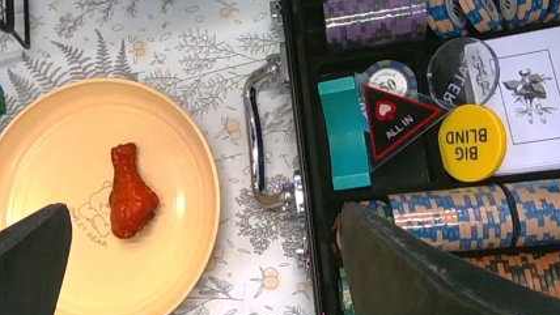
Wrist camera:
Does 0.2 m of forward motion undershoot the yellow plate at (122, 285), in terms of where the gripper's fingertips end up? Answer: Nope
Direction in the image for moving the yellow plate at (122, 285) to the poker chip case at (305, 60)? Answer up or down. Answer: Up
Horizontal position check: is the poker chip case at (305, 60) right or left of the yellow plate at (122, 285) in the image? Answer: Right
